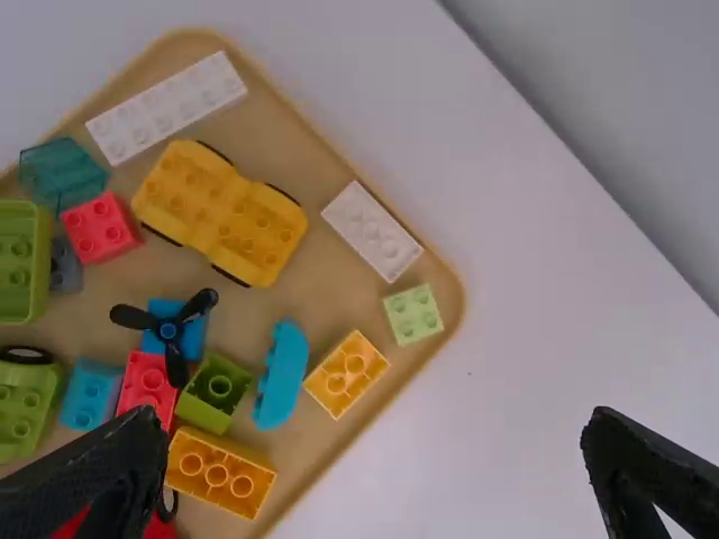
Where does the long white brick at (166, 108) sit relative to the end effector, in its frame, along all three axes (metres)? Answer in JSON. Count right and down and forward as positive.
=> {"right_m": -0.128, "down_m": -0.046, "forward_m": 0.223}
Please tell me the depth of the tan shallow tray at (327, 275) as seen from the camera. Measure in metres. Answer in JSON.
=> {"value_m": 0.292}
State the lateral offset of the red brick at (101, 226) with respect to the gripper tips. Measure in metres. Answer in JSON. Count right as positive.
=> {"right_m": -0.158}
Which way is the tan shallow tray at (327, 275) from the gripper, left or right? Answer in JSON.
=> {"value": "left"}
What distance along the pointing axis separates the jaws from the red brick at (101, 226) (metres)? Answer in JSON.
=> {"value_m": 0.172}
